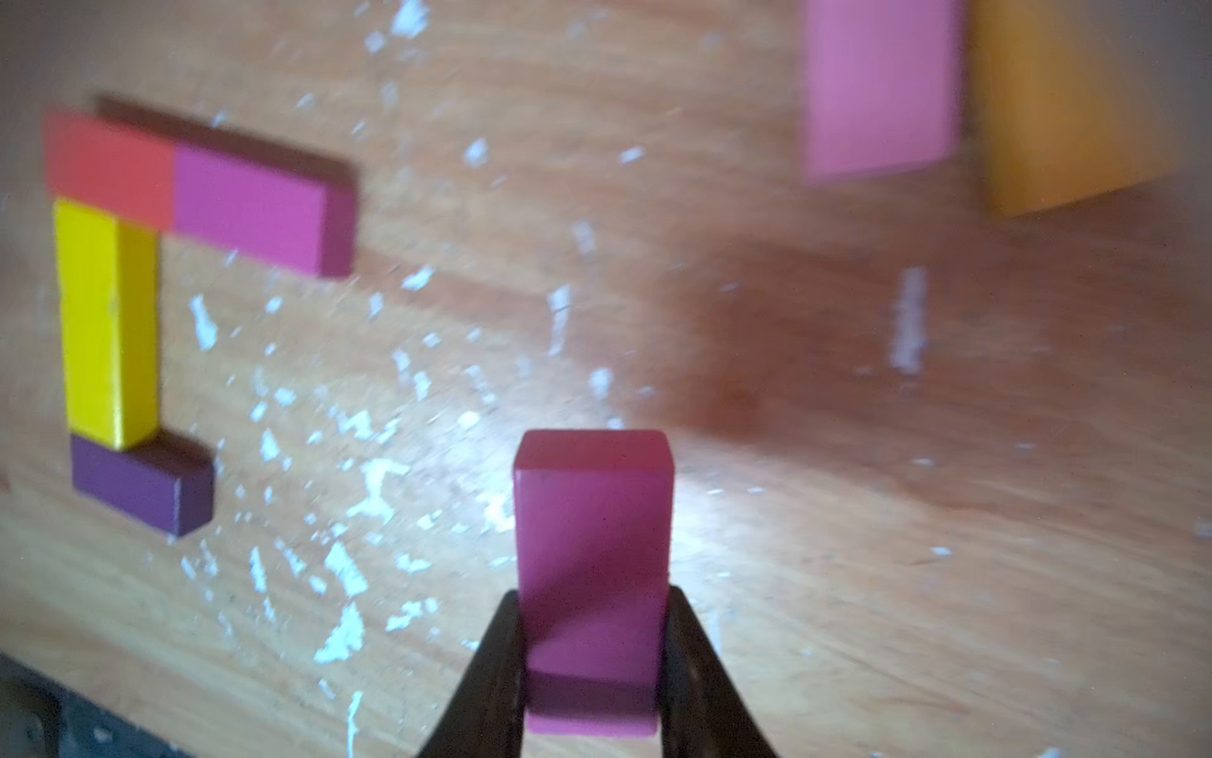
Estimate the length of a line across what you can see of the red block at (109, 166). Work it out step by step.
True size ~ 3.1 cm
Edge pixels: (97, 207), (123, 126)
Size in pixels = sqrt((123 - 97)**2 + (207 - 126)**2) = 85 px
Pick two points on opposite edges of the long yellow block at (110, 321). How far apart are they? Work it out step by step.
True size ~ 9.1 cm
Edge pixels: (104, 213), (119, 450)
Size in pixels = sqrt((119 - 104)**2 + (450 - 213)**2) = 237 px
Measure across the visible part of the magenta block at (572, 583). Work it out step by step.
True size ~ 2.9 cm
Edge pixels: (518, 583), (668, 584)
Size in pixels = sqrt((668 - 518)**2 + (584 - 583)**2) = 150 px
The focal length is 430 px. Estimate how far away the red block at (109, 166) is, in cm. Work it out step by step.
Distance from the camera = focal length * true size / size in pixels = 430 * 3.1 / 85 = 15.7 cm
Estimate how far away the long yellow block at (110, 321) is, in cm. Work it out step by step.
Distance from the camera = focal length * true size / size in pixels = 430 * 9.1 / 237 = 16.5 cm
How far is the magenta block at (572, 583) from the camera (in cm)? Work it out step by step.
Distance from the camera = focal length * true size / size in pixels = 430 * 2.9 / 150 = 8.3 cm
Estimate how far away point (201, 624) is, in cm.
21.2
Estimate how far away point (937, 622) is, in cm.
13.5
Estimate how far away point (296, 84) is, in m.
0.150
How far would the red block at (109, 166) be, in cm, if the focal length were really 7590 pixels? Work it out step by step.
Distance from the camera = focal length * true size / size in pixels = 7590 * 3.1 / 85 = 276.8 cm
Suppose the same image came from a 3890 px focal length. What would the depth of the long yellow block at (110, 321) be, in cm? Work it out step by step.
Distance from the camera = focal length * true size / size in pixels = 3890 * 9.1 / 237 = 149.4 cm
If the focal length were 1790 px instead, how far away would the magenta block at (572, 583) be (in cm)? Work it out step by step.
Distance from the camera = focal length * true size / size in pixels = 1790 * 2.9 / 150 = 34.6 cm
